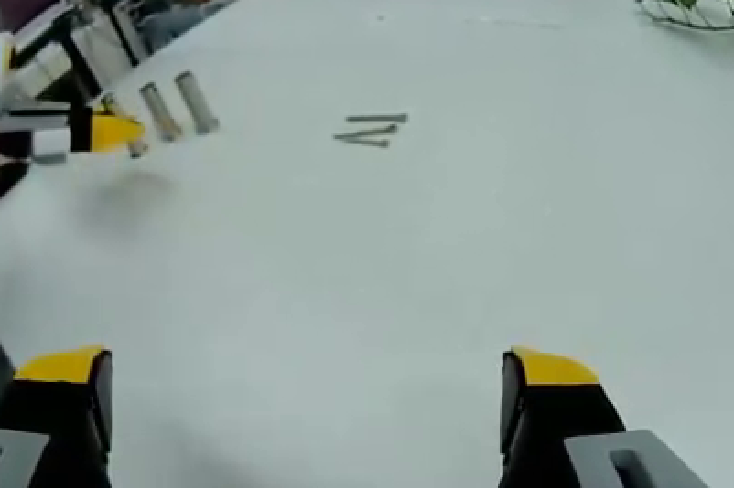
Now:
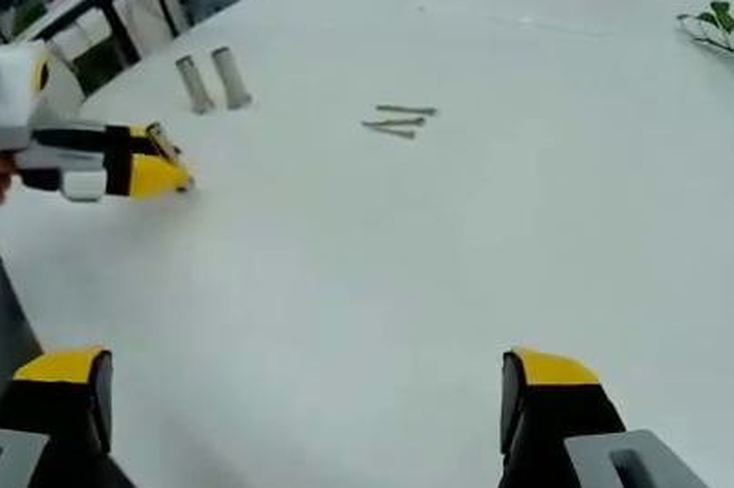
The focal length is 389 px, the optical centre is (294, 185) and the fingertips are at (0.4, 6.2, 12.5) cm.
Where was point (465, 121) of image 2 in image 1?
[436, 124]
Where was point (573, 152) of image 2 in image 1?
[547, 144]
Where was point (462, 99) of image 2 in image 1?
[430, 102]
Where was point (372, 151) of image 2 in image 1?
[346, 163]
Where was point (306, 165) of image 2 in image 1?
[281, 183]
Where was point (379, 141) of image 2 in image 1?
[352, 152]
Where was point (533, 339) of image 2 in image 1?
[529, 339]
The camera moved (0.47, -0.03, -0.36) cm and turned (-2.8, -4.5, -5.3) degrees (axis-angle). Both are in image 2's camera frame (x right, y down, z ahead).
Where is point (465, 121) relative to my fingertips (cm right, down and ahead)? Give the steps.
Match in image 1: (436, 124)
Lens distortion: too large to triangulate
Estimated depth: about 28.2 cm
Right of the camera: about 13.5 cm
Down from the camera: about -5.0 cm
From the fingertips = (right, down, depth) - fingertips = (13.5, -5.0, 28.2) - (0.4, 6.2, 12.5) = (13.1, -11.2, 15.7) cm
Between the fingers? no
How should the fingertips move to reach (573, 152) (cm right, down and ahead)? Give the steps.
Match in image 1: (547, 144)
Lens distortion: too large to triangulate
Estimated depth: about 22.3 cm
Right of the camera: about 19.8 cm
Down from the camera: about -2.3 cm
From the fingertips = (right, down, depth) - fingertips = (19.8, -2.3, 22.3) - (0.4, 6.2, 12.5) = (19.4, -8.5, 9.8) cm
Between the fingers? no
